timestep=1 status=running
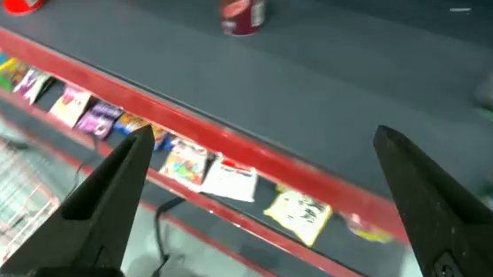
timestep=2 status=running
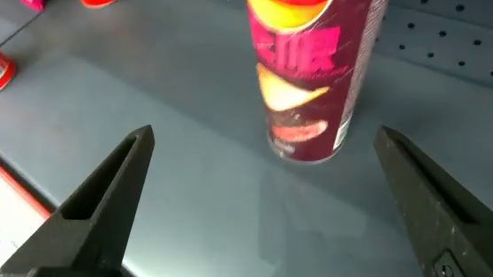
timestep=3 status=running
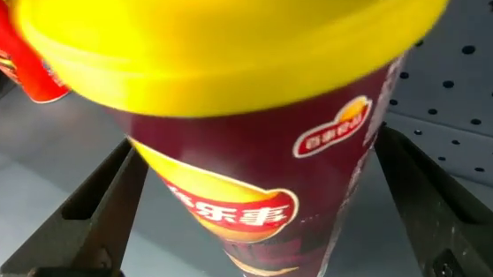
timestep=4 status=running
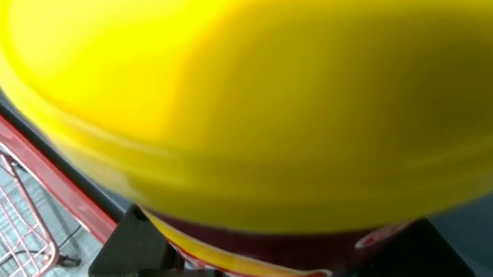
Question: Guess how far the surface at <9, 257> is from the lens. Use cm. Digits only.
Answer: 110.6

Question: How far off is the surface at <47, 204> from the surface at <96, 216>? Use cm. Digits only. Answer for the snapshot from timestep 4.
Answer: 119.1

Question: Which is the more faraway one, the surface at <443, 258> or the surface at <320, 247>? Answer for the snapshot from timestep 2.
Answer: surface at <320, 247>

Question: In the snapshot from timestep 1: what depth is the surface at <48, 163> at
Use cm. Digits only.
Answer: 135.1

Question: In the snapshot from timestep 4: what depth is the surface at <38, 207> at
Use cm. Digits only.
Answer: 116.3

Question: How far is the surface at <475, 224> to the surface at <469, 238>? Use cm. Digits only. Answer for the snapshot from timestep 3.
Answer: 0.6

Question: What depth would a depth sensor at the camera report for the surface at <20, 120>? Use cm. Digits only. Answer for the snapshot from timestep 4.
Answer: 28.0

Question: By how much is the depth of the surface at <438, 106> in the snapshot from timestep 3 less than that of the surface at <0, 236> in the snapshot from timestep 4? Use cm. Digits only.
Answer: 94.5

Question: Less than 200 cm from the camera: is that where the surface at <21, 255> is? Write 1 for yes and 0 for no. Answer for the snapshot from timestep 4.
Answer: 1

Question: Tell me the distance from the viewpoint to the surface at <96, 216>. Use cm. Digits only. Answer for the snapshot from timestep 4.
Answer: 23.2

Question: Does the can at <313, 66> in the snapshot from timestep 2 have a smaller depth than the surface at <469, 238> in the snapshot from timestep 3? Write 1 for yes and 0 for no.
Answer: 0

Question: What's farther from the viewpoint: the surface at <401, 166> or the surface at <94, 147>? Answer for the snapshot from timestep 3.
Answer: surface at <94, 147>

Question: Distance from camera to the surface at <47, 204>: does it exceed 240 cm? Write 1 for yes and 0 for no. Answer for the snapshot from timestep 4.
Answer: 0

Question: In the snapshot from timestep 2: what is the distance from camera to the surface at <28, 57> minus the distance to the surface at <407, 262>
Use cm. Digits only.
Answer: 16.3

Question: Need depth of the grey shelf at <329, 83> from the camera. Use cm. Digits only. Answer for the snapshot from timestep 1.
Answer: 39.8

